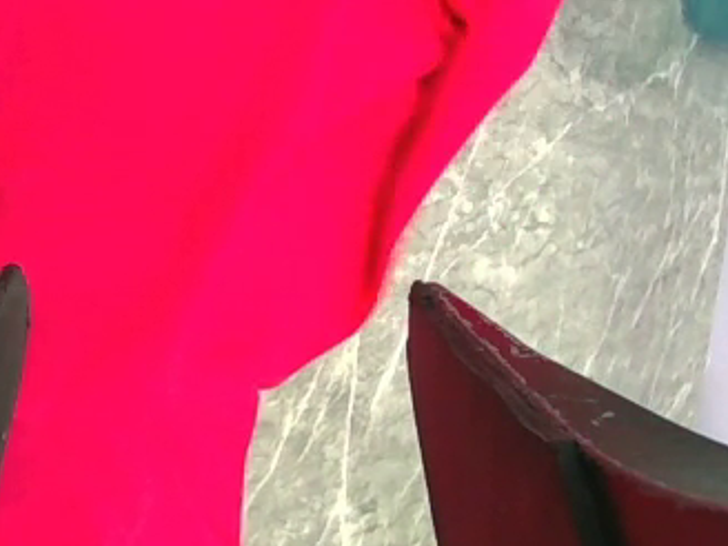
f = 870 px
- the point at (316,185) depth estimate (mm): 355
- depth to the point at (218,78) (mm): 301
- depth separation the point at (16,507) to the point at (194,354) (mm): 48
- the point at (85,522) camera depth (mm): 291
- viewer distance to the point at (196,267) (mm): 311
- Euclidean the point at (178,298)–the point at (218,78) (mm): 80
